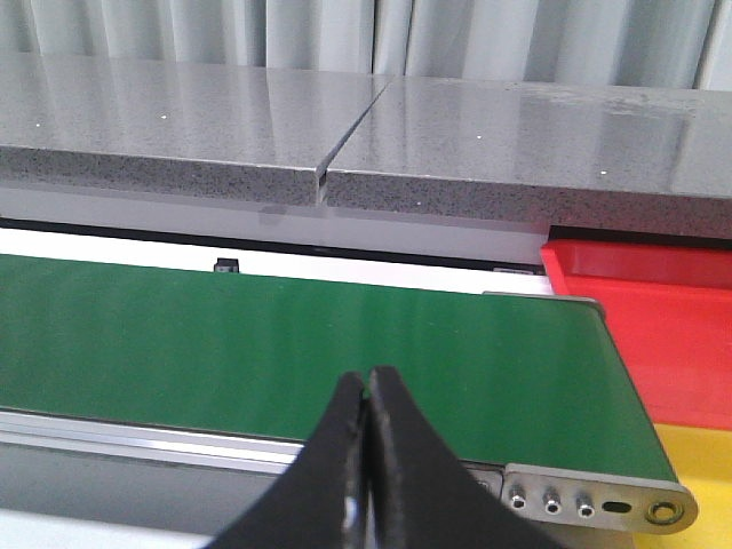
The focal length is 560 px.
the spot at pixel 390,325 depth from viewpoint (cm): 34.1
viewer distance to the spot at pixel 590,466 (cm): 24.8
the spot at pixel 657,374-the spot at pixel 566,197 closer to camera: spot at pixel 657,374
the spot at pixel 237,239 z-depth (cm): 59.4
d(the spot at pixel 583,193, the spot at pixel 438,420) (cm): 31.3
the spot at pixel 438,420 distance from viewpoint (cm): 27.1
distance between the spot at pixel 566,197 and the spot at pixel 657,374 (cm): 17.1
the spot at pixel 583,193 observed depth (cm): 50.3
